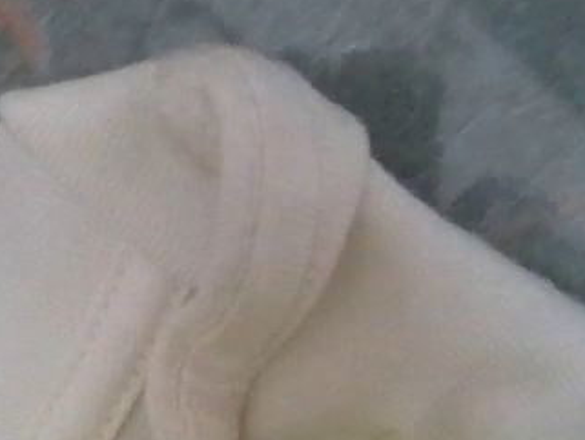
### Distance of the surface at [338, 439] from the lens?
Depth: 8.3 cm.

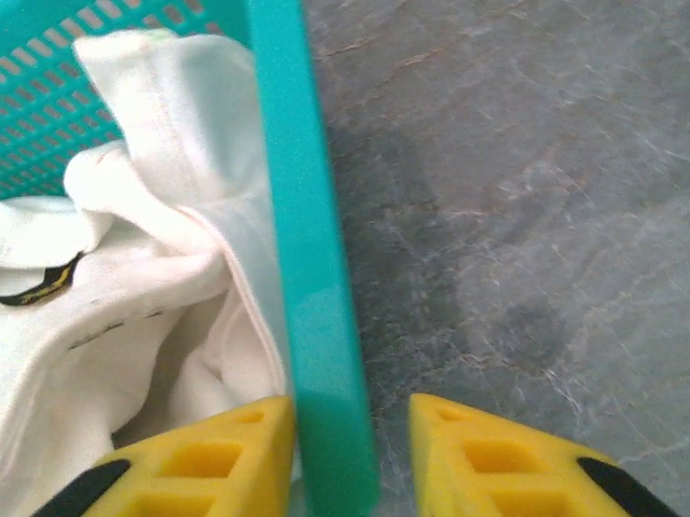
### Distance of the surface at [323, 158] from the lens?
Depth: 10.1 cm.

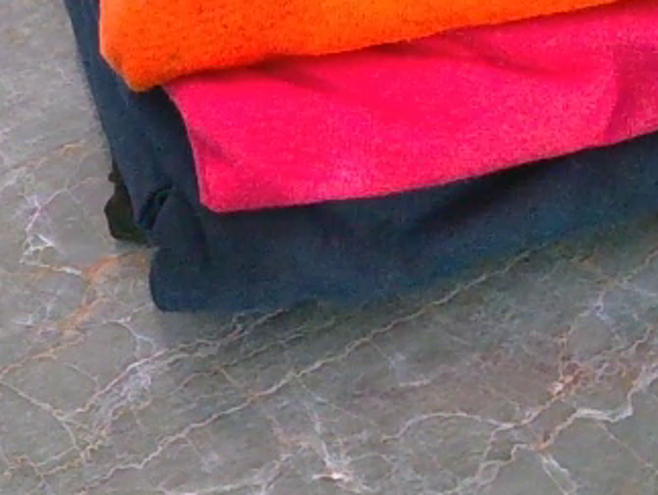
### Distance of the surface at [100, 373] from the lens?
Depth: 18.5 cm.

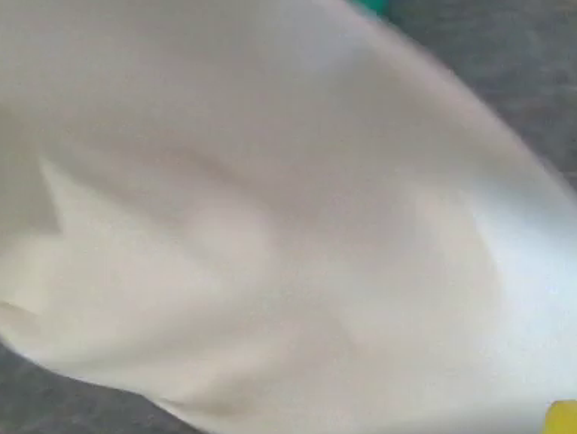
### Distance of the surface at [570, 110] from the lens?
Depth: 31.8 cm.

